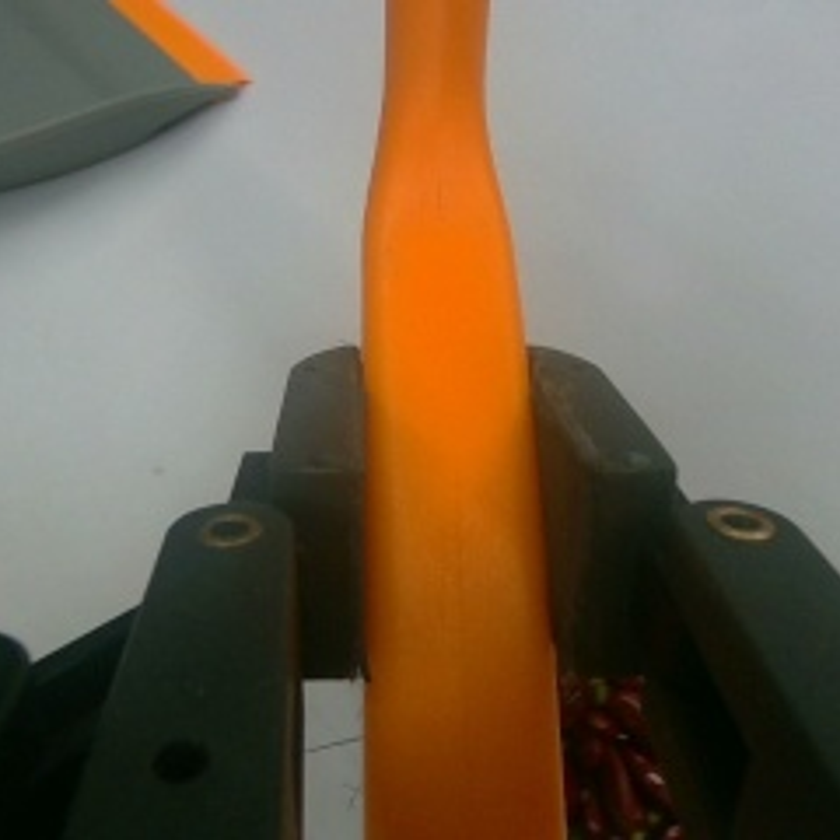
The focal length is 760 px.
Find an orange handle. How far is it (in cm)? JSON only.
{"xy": [460, 694], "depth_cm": 8.1}
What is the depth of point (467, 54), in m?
0.089
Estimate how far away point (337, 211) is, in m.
0.230
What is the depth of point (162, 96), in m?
0.233
